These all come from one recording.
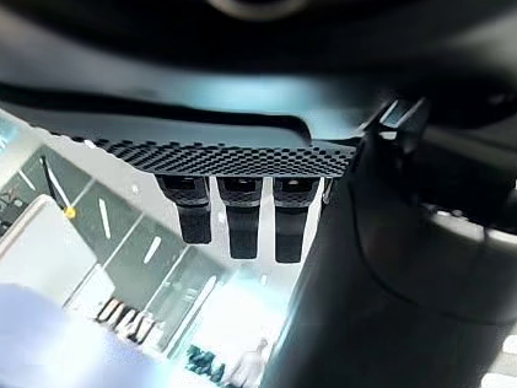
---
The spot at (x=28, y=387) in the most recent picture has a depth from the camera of 11.5 cm.
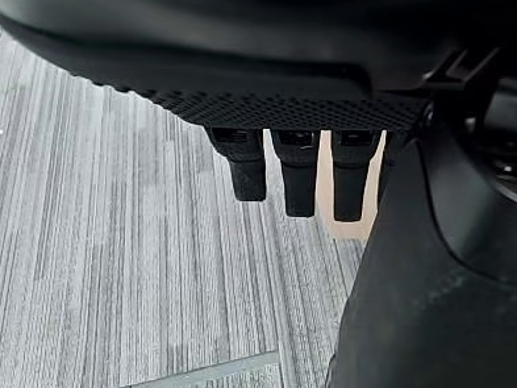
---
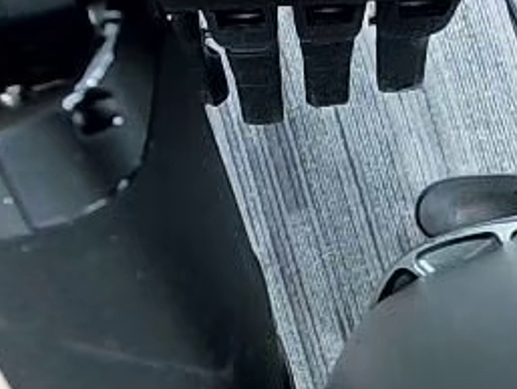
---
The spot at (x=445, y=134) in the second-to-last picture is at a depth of 5.7 cm.
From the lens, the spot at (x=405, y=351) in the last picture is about 10.9 cm away.
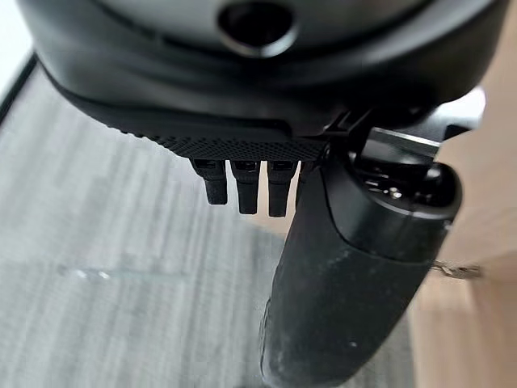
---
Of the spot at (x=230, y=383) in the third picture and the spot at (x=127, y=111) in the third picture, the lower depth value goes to the spot at (x=127, y=111) in the third picture.
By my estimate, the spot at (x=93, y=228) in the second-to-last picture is 6.4 cm from the camera.
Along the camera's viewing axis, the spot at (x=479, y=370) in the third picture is 9.5 cm out.
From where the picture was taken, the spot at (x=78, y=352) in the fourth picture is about 43.9 cm away.
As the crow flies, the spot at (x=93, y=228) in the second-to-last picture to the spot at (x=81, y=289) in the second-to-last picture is 0.9 cm.
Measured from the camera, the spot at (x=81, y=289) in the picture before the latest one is 7.0 cm away.
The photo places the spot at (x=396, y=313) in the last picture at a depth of 6.8 cm.
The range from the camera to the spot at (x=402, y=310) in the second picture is 6.7 cm.
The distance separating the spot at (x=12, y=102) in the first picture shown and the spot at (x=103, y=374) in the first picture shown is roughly 15.2 cm.
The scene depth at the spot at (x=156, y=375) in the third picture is 8.1 cm.
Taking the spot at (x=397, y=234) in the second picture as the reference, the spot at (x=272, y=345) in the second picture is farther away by 45.9 cm.
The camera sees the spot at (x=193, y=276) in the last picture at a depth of 50.4 cm.
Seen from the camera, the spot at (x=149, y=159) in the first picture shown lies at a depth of 8.6 cm.
